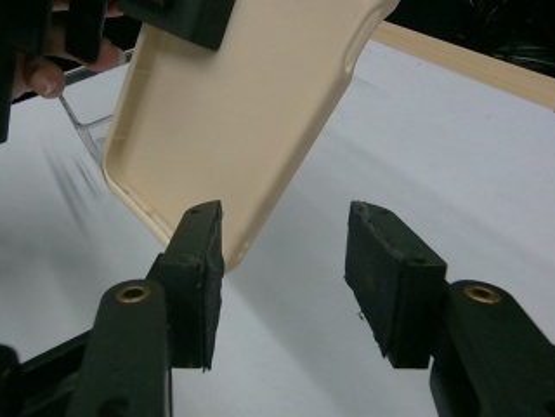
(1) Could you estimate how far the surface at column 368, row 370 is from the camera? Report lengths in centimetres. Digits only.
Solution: 21.0
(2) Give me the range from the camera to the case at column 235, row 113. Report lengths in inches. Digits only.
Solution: 5.1
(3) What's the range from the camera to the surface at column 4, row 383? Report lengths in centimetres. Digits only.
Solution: 5.1
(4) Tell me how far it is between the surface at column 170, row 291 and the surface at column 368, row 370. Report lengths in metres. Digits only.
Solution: 0.172
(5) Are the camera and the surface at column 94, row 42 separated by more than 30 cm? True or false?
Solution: False
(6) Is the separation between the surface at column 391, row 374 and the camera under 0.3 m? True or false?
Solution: True
